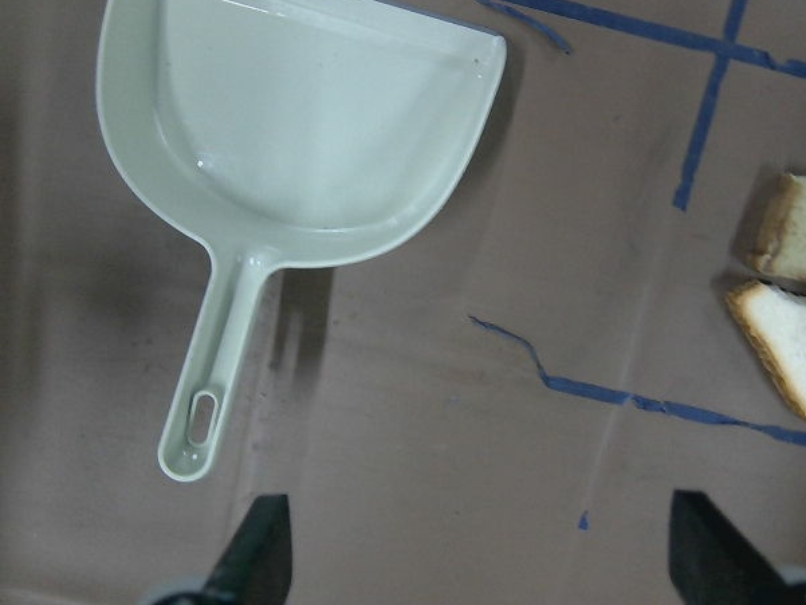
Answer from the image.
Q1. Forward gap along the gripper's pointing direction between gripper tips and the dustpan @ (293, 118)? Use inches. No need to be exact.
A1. 10 in or so.

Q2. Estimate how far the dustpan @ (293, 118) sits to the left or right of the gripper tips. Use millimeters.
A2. Best guess: 102 mm to the left.

